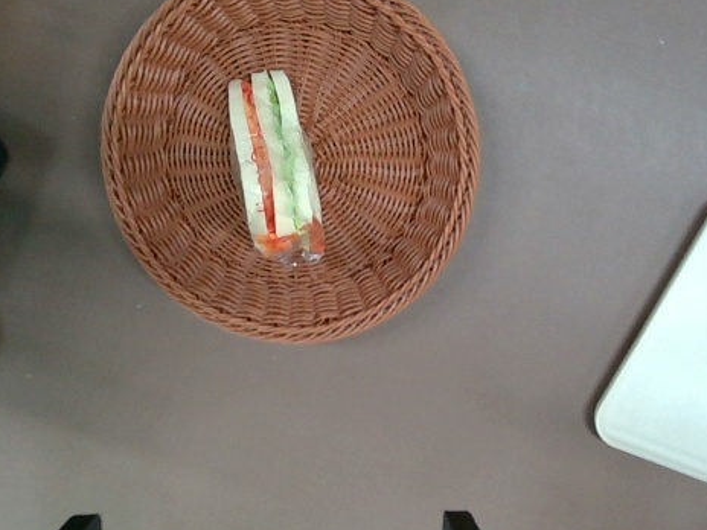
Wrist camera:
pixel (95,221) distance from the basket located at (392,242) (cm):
27
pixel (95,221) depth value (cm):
53
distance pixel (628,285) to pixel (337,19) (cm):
35
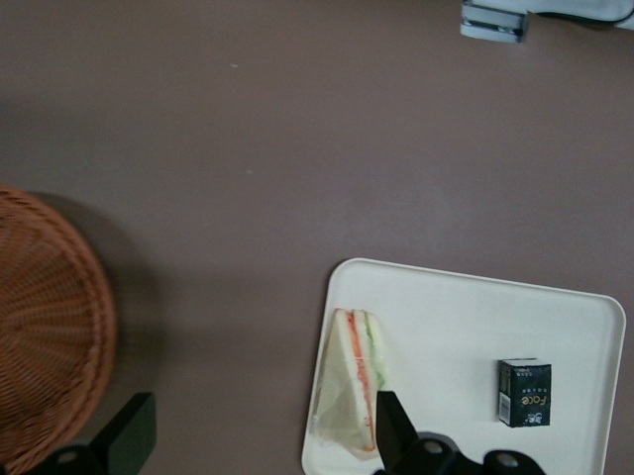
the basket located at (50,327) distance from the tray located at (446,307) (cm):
43
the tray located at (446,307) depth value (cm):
46
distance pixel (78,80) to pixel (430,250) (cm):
43
